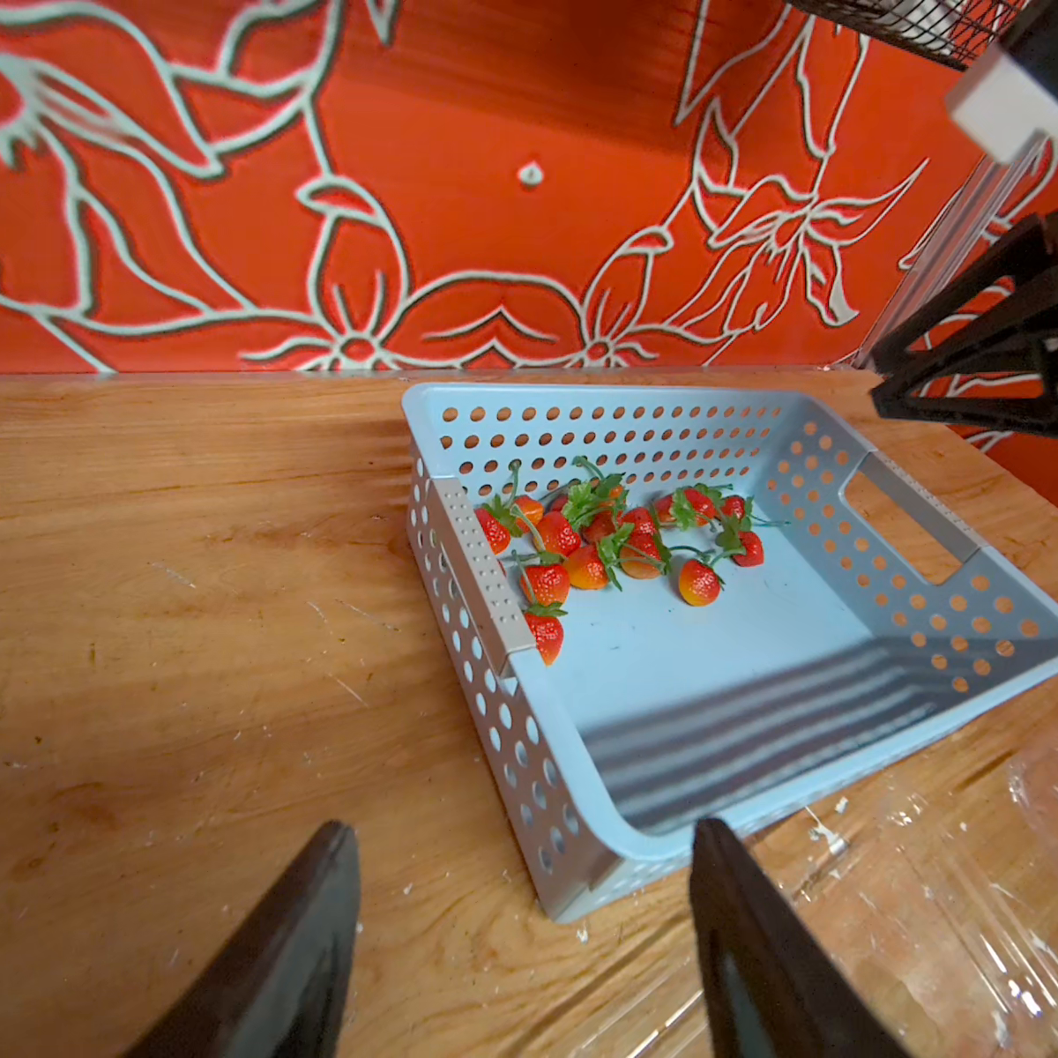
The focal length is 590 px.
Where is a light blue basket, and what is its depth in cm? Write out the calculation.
Location: (728, 711)
Edge pixels: (629, 387), (826, 794)
Apparent size = √((826 - 629)² + (794 - 387)²) = 452 px
True size ≈ 21.5 cm
Distance = focal length · true size / apparent size = 590 · 21.5 / 452 = 28.1 cm
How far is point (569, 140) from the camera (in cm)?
42.2
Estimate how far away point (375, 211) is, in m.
0.39
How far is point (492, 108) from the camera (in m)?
0.39
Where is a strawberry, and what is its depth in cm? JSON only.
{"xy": [546, 614], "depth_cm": 29.6}
